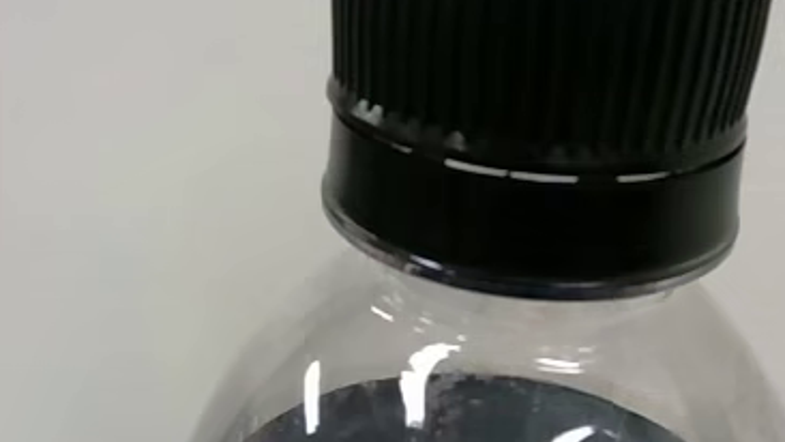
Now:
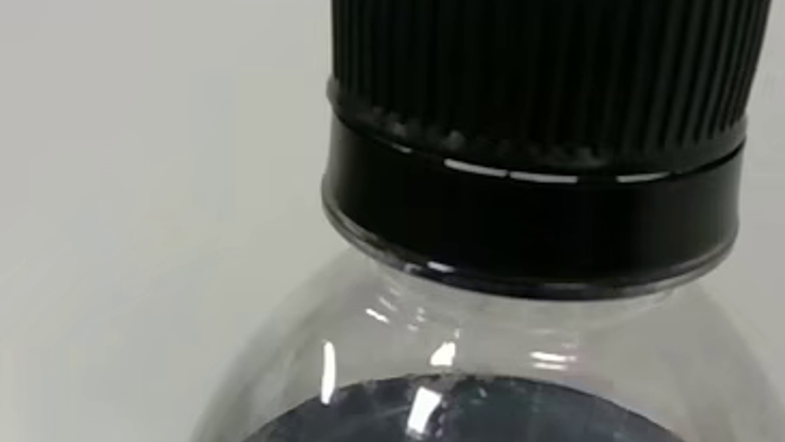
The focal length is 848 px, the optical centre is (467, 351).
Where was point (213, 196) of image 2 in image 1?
[100, 359]
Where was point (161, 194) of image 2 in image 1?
[60, 360]
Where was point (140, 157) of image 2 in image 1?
[41, 336]
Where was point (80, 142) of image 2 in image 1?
out of view
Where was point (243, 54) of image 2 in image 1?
[114, 264]
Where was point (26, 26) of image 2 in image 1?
out of view
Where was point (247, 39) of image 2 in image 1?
[117, 254]
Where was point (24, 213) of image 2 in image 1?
out of view
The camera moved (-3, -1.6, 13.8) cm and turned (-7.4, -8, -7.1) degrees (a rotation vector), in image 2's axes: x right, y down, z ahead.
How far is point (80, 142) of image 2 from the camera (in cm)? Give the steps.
In image 1: out of view, so can't triangulate
Estimated depth ≈ 33.6 cm
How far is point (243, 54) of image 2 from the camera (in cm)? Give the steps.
In image 1: (114, 264)
Lens distortion: small
Without the rotation = (114, 264) rotated by (7.4, 8, 7.1) degrees = (259, 123)
Shift in y = 123 - 54 = 69 px
Pixels from centre = 123 - 351 = -228 px
Depth = (focal length * move down - pixels from centre * move ahead) / shift = (848 * (-1.6) - (-228) * 13.8) / 69 = (-1356.8 - (-3146.4)) / 69 = 1789.6 / 69 = 25.9 cm
